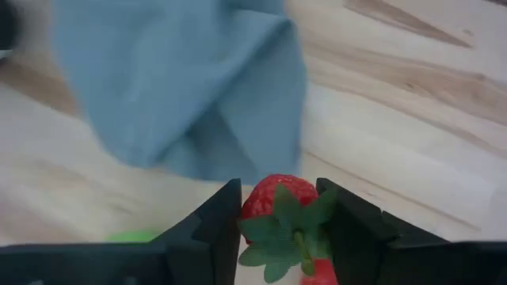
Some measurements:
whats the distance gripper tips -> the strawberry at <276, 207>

2.4 cm, roughly.

